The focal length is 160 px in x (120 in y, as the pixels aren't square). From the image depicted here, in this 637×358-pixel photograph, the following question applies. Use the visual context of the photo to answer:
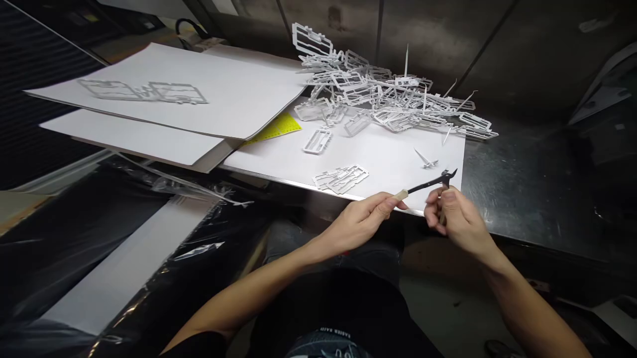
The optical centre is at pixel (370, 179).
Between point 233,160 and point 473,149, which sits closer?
point 233,160

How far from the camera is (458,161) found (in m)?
0.370

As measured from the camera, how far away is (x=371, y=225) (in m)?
0.197

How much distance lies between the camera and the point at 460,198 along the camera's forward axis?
0.213 meters

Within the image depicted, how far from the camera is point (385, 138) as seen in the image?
0.387 meters

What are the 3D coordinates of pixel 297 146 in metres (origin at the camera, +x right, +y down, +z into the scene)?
(-0.165, -0.099, 0.359)

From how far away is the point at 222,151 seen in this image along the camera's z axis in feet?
1.066

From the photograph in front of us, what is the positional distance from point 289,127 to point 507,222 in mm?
547

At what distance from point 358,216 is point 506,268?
7.89 inches

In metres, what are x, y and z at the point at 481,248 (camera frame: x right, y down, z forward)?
(0.134, 0.112, 0.191)

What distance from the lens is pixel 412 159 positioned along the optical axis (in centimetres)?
36.1

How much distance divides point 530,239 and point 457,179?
0.638ft

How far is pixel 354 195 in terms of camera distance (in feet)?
1.018

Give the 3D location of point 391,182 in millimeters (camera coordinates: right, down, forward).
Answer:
(44, 11, 327)

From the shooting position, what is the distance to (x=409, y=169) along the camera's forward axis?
345 mm

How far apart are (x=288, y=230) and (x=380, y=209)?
46.2cm

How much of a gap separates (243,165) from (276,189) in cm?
88.0

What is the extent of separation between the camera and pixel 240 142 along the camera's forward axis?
35.0cm

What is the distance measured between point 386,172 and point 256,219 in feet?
1.398
